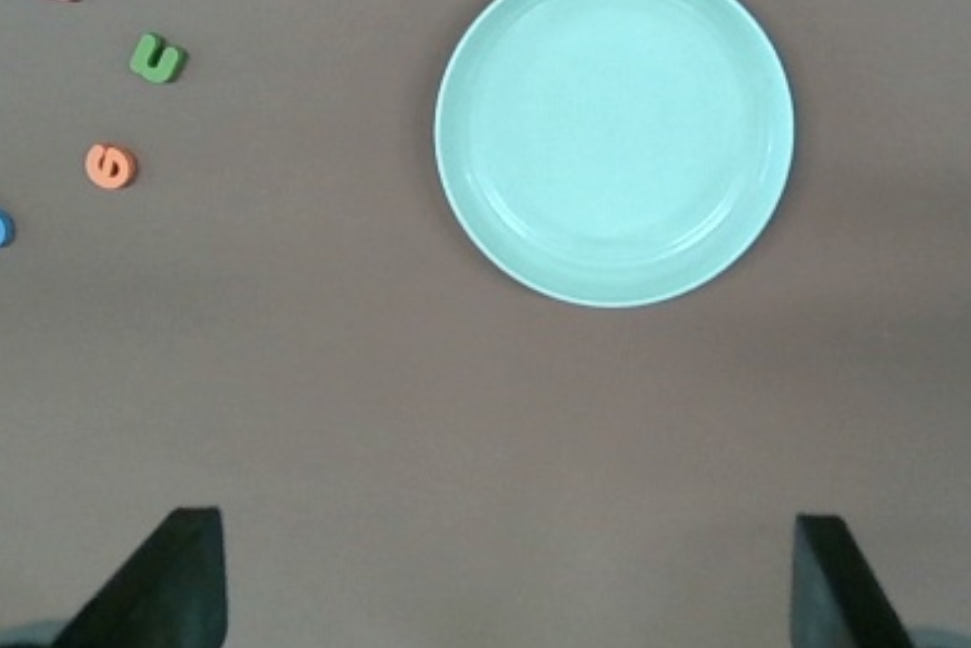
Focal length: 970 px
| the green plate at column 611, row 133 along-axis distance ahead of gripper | 0.401 m |
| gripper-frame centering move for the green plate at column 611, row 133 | 0.032 m to the right, then 0.043 m up |
